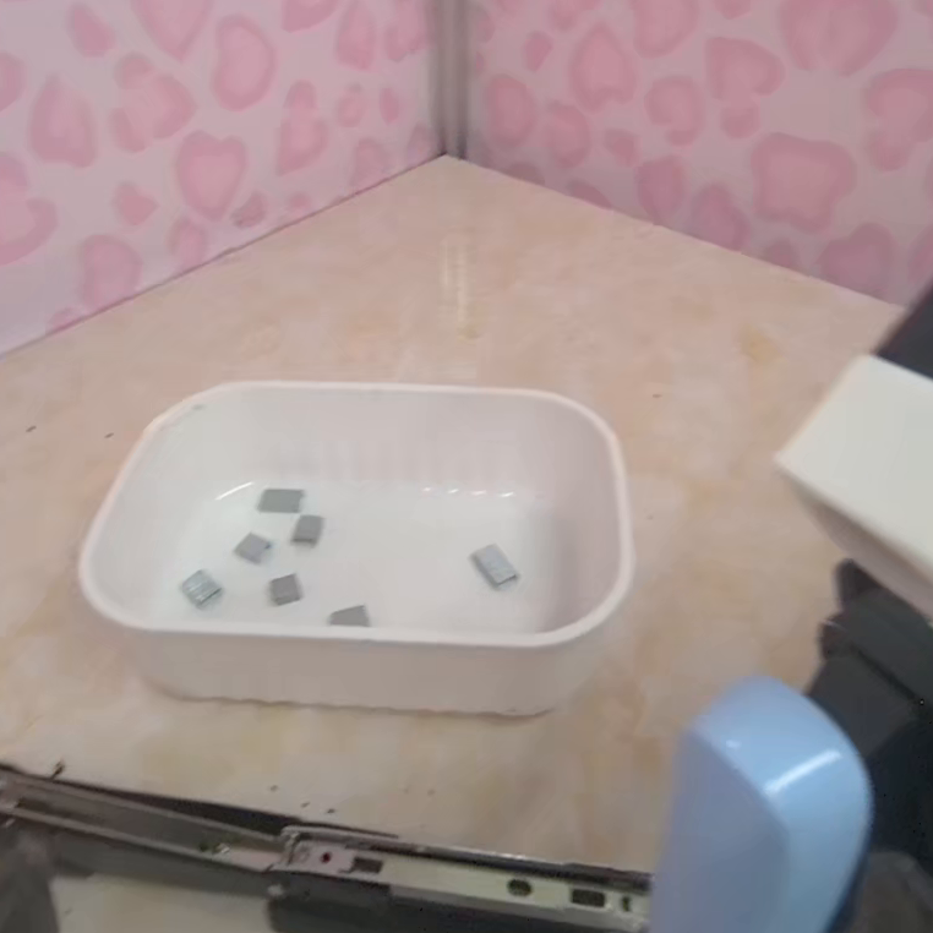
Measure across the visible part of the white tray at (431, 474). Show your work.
Actual size ~ 16.6 cm
Opposite edges: (349, 704), (364, 385)
Size in the image = sqrt((364 - 349)**2 + (704 - 385)**2) = 319 px
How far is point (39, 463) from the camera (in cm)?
51.7
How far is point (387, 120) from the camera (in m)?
0.855
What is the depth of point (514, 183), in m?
0.829
